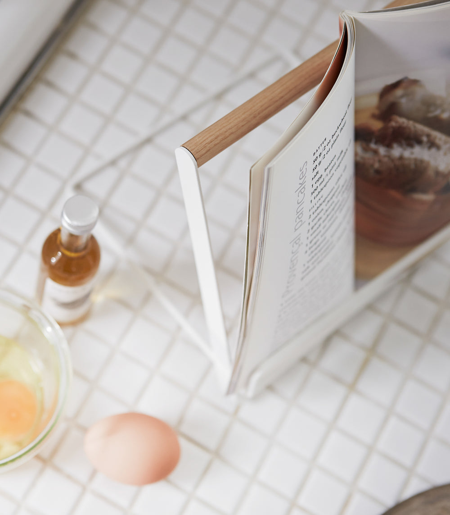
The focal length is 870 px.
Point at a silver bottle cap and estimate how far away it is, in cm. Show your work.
Position in the image: (79, 215)
Edges: (74, 234), (85, 195)
Size in pixels = √((85 − 74)² + (234 − 195)²) = 41 px
Physical size ≈ 2.4 cm
Depth = focal length × physical size ÷ size in pixels = 870 × 2.4 ÷ 41 = 50.9 cm
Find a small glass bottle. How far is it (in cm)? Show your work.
Position in the image: (70, 262)
Edges: (60, 323), (81, 194)
Size in pixels = √((81 − 60)² + (323 − 194)²) = 131 px
Physical size ≈ 8.9 cm
Depth = focal length × physical size ÷ size in pixels = 870 × 8.9 ÷ 131 = 59.1 cm
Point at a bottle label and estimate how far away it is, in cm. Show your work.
Position in the image: (66, 300)
Edges: (42, 301), (90, 299)
Size in pixels = √((90 − 42)² + (301 − 299)²) = 48 px
Physical size ≈ 3.4 cm
Depth = focal length × physical size ÷ size in pixels = 870 × 3.4 ÷ 48 = 61.6 cm
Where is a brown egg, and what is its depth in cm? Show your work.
Position in the image: (132, 448)
Edges: (84, 441), (179, 454)
Size in pixels = √((179 − 84)² + (454 − 441)²) = 96 px
Physical size ≈ 6.6 cm
Depth = focal length × physical size ÷ size in pixels = 870 × 6.6 ÷ 96 = 59.8 cm
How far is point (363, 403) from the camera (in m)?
0.672
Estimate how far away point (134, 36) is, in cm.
72.9
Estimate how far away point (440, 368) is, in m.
0.685
